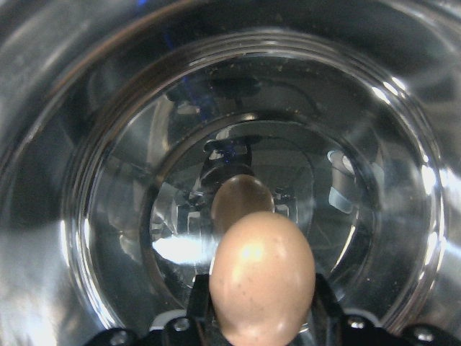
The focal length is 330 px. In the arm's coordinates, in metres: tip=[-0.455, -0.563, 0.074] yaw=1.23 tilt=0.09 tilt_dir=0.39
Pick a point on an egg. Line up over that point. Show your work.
Egg: at (263, 269)
Where the gripper would land: (258, 293)
Gap right in the picture ≈ -0.003 m
Gap up in the picture ≈ 0.027 m
Picture right, in the arm's axes = (cos(yaw), sin(yaw)) = (cos(1.23), sin(1.23)) = (0.334, 0.942)
Picture up, in the arm's axes = (-sin(yaw), cos(yaw)) = (-0.942, 0.334)
Move = gap right × picture right + gap up × picture up = -0.003 × (0.334, 0.942) + 0.027 × (-0.942, 0.334) = (-0.026, 0.006) m
Target = tip + move = (-0.455, -0.563) + (-0.026, 0.006) = (-0.481, -0.557) m
Length of the move = √((-0.026)² + 0.006²) = 0.027 m
Lined up to begin with (within 0.02 m)? 0.027 ≥ 0.02, so no
